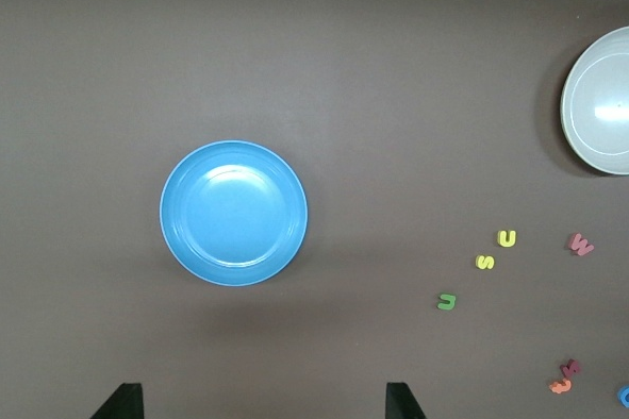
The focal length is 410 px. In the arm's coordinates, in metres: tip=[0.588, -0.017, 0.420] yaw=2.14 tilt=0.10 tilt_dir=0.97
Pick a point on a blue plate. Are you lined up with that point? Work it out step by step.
Blue plate: at (232, 199)
Spot straight below the gripper: (273, 227)
Error right in the picture: about -0.055 m
Error up in the picture: about 0.041 m
Picture right, in the arm's axes = (cos(yaw), sin(yaw)) = (cos(2.14), sin(2.14)) = (-0.539, 0.842)
Picture up, in the arm's axes = (-sin(yaw), cos(yaw)) = (-0.842, -0.539)
Move = error right * picture right + error up * picture up = -0.055 * (-0.539, 0.842) + 0.041 * (-0.842, -0.539) = (-0.005, -0.068) m
Target = tip + move = (0.588, -0.017) + (-0.005, -0.068) = (0.583, -0.085) m
Length of the move = sqrt((-0.005)^2 + (-0.068)^2) = 0.068 m
Lined up (within 0.02 m)? 0.068 >= 0.02, so no
